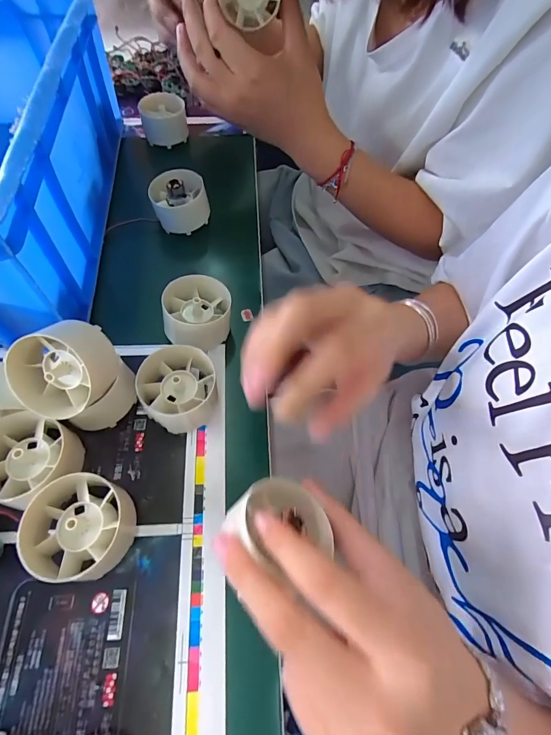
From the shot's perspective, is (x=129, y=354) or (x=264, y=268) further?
(x=264, y=268)

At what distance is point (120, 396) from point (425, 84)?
39.9cm

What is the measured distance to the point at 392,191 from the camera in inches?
14.12

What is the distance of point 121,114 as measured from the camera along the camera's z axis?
42.2cm

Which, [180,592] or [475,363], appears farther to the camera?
[475,363]

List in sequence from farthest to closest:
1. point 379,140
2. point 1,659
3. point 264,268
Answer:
point 264,268 > point 379,140 > point 1,659

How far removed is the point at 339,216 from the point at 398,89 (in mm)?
162

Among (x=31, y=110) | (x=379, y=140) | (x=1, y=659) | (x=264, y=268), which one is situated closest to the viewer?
(x=1, y=659)

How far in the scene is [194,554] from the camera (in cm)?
22.2

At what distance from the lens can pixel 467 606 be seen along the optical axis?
0.867 ft

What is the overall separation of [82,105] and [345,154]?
25.0 cm

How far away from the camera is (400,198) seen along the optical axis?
36.3 cm

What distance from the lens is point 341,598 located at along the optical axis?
15.1 cm

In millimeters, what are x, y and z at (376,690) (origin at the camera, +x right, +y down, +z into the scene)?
(36, 116, 139)

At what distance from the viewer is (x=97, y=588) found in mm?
209

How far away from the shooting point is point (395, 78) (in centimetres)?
36.2

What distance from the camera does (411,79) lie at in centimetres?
34.7

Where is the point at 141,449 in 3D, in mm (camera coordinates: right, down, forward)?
(-93, 55, 247)

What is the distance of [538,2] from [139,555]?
17.18 inches

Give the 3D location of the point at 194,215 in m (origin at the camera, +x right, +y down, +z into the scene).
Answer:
(-0.077, -0.145, 0.328)

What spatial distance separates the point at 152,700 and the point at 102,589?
0.059 m

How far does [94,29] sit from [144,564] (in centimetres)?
46.9
